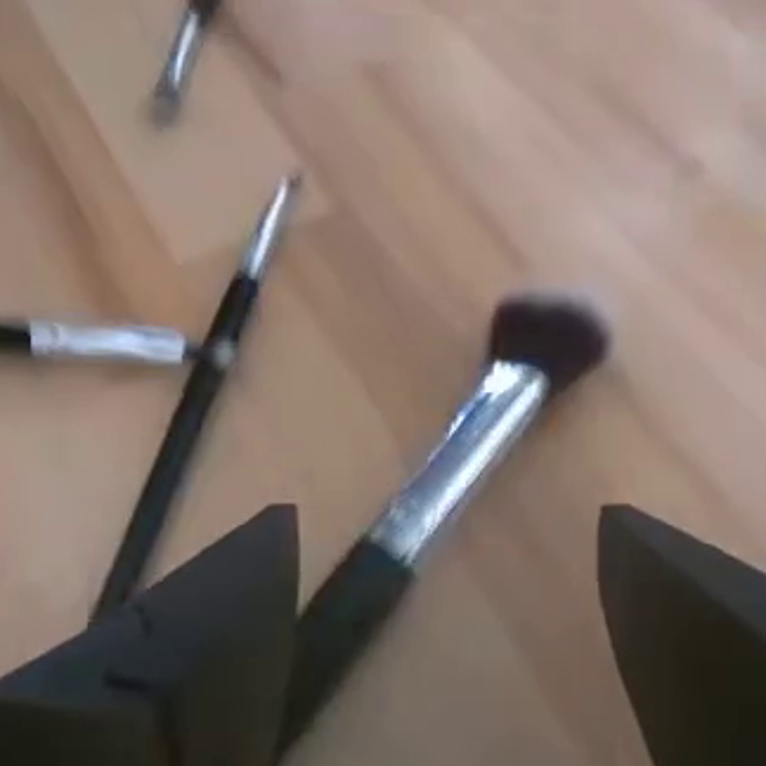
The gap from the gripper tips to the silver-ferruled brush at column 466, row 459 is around thirty-five millimetres.
